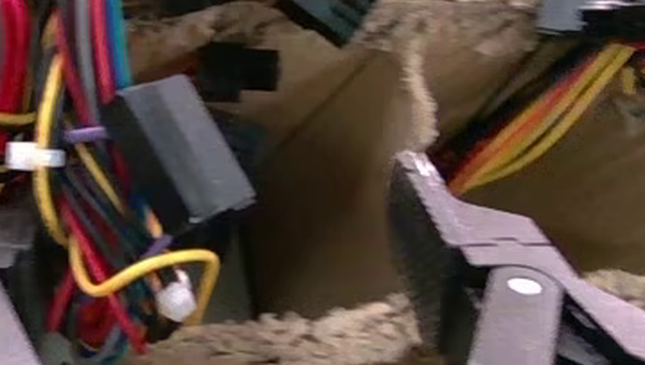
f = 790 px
deeper object, the spot at pixel (151, 22) vs the spot at pixel (595, 258) - the spot at pixel (595, 258)
the spot at pixel (315, 362) observed depth - 6.7 inches
the spot at pixel (243, 89) depth - 7.6 inches
the spot at pixel (595, 258) to the spot at pixel (291, 78) dist - 4.6 inches
the spot at pixel (642, 340) ↔ the spot at pixel (243, 89) distance - 4.4 inches
estimated depth of the spot at pixel (642, 340) - 4.3 inches
